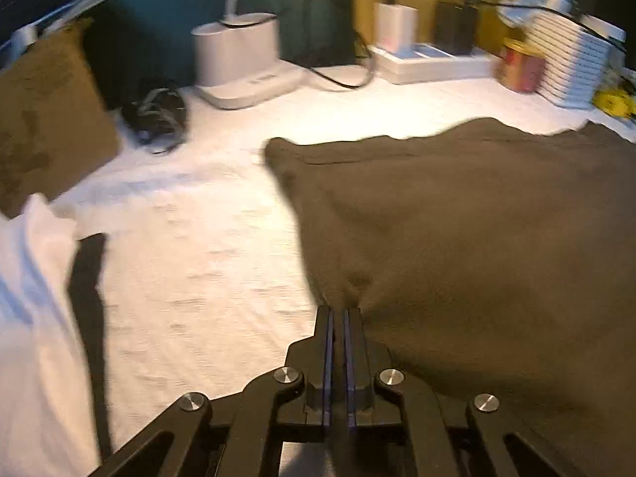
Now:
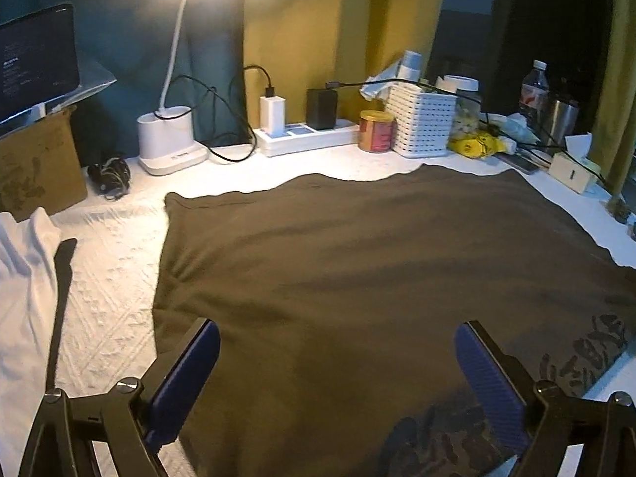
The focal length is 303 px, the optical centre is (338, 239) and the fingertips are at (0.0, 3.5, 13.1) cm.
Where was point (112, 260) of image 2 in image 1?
[177, 276]
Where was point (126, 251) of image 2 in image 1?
[201, 255]
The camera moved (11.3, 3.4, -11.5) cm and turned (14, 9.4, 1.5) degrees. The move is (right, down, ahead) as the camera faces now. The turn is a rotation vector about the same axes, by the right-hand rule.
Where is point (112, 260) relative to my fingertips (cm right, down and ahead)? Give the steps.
Match in image 1: (177, 276)
Lens distortion: significant, but it mostly cancels in the depth
Corrected for the turn = (177, 276) rotated by (-14, -9.4, -1.5) degrees = (94, 370)
Parallax in y = 370 − 260 = 110 px
Pixels from centre = 370 − 239 = 131 px
Depth = (focal length × move down − pixels from centre × move ahead) / parallax = (303 × 3.4 − 131 × (-11.5)) / 110 = (1030.2 − (-1506.5)) / 110 = 2536.7 / 110 = 23.1 cm
Right of the camera ≈ -21.8 cm
Down from the camera ≈ 2.0 cm
Offset = (right, down, depth) − fingertips = (-21.8, 2.0, 23.1) − (0.0, 3.5, 13.1) = (-21.8, -1.5, 10.0) cm
Between the fingers? no
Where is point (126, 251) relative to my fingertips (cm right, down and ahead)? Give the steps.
Match in image 1: (201, 255)
Lens distortion: significant, but it mostly cancels in the depth
Corrected for the turn = (201, 255) rotated by (-14, -9.4, -1.5) degrees = (128, 342)
Parallax in y = 342 − 251 = 91 px
Pixels from centre = 342 − 239 = 103 px
Depth = (focal length × move down − pixels from centre × move ahead) / parallax = (303 × 3.4 − 103 × (-11.5)) / 91 = (1030.2 − (-1184.5)) / 91 = 2214.7 / 91 = 24.3 cm
Right of the camera ≈ -20.7 cm
Down from the camera ≈ 1.1 cm
Offset = (right, down, depth) − fingertips = (-20.7, 1.1, 24.3) − (0.0, 3.5, 13.1) = (-20.7, -2.4, 11.2) cm
Between the fingers? no
